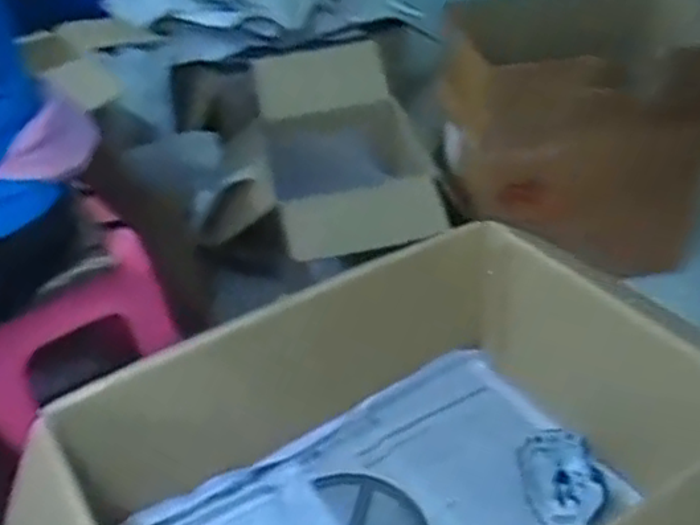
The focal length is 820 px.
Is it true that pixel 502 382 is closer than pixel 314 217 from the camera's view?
Yes

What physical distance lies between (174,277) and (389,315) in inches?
43.05

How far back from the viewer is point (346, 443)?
2.995 feet

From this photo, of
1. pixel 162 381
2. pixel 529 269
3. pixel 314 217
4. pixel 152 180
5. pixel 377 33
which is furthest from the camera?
pixel 377 33

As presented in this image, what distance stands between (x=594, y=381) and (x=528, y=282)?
0.15m

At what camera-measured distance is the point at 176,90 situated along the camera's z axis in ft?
6.43

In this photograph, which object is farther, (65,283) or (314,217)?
(314,217)

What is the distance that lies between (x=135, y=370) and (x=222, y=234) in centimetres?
89.7

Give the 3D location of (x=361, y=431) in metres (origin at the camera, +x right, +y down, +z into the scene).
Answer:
(0.013, 0.189, 0.922)

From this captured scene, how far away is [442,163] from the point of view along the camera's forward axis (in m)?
1.75

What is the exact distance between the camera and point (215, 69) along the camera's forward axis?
1.92 metres

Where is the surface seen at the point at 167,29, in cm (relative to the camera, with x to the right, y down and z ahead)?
(-42.3, -54.0, 187.8)

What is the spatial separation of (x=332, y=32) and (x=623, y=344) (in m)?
1.43

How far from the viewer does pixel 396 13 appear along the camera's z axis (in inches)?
87.37

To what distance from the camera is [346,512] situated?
844mm

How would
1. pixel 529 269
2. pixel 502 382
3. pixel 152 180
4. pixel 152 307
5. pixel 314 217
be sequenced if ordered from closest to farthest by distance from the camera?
pixel 529 269 → pixel 502 382 → pixel 152 307 → pixel 314 217 → pixel 152 180

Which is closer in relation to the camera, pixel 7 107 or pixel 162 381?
pixel 162 381

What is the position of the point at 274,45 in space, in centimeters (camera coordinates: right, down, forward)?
(-18.7, -53.9, 202.4)

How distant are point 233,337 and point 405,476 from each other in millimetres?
241

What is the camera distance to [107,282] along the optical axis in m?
1.16

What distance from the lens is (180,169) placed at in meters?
1.76

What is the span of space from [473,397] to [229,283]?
1064 millimetres

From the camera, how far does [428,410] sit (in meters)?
0.93
